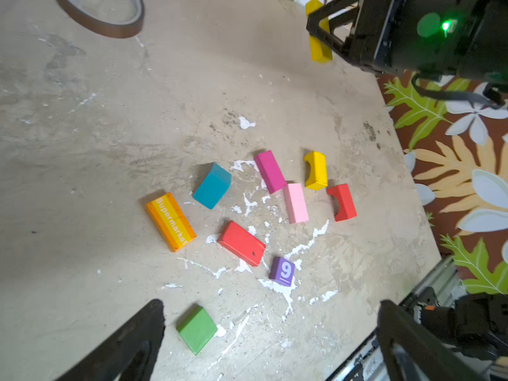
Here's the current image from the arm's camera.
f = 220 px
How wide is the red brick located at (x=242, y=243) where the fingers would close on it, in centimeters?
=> 3.1 centimeters
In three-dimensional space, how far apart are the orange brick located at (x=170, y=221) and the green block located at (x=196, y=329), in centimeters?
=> 11.0 centimeters
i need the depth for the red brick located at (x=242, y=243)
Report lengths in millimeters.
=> 277 millimeters
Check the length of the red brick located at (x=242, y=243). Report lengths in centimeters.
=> 6.2 centimeters
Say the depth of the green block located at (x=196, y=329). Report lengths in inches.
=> 8.9 inches
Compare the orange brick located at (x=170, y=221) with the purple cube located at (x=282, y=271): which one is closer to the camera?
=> the orange brick
